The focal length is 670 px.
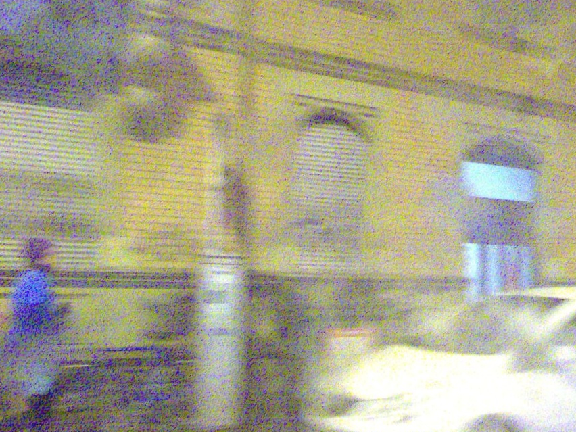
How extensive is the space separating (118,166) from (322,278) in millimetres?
2603

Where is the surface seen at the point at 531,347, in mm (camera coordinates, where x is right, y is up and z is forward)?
(1725, -893, 4488)

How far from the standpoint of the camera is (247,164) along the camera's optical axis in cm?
797

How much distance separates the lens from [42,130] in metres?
7.33

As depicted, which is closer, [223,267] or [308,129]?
[223,267]

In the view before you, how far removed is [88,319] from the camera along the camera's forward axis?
708 centimetres

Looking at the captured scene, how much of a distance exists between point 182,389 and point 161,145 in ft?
8.27

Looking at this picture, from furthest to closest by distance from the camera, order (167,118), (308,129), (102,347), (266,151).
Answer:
(308,129) > (266,151) > (167,118) > (102,347)

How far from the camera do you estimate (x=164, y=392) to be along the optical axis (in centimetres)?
696

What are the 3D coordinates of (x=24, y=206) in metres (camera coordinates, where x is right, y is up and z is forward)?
(-2.61, 0.07, 7.19)

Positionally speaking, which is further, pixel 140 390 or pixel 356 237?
pixel 356 237

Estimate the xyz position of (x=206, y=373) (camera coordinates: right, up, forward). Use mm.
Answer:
(-818, -1545, 6866)

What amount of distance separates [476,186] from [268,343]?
5.29 meters

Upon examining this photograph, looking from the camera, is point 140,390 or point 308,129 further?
point 308,129

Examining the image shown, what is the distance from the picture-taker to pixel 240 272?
763 centimetres

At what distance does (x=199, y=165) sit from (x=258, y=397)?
104 inches

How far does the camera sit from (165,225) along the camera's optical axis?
24.6 ft

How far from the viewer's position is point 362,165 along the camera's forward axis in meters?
8.83

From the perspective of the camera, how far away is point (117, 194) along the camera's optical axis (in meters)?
7.33

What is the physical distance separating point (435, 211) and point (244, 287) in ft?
9.72

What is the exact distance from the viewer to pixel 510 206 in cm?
981

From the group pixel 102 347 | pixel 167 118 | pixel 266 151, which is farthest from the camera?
pixel 266 151

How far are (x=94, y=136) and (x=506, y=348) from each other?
16.2 feet
